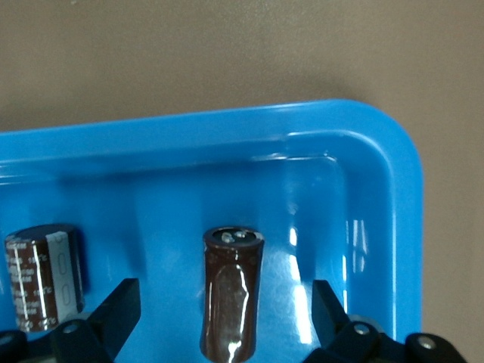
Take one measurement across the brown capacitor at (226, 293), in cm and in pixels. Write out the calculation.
Real size ≈ 2.4 cm
Edge pixels: (205, 293), (258, 295)
Size in pixels = √((258 − 205)² + (295 − 293)²) = 53 px
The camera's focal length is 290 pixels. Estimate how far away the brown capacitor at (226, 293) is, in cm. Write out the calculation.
Distance from the camera = focal length × real size / size in pixels = 290 × 2.4 / 53 = 13.1 cm
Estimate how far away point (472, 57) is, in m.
0.138
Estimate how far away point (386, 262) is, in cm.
12.9
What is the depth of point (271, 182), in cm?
15.1
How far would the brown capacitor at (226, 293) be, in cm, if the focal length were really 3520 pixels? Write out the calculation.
Distance from the camera = focal length × real size / size in pixels = 3520 × 2.4 / 53 = 159.4 cm
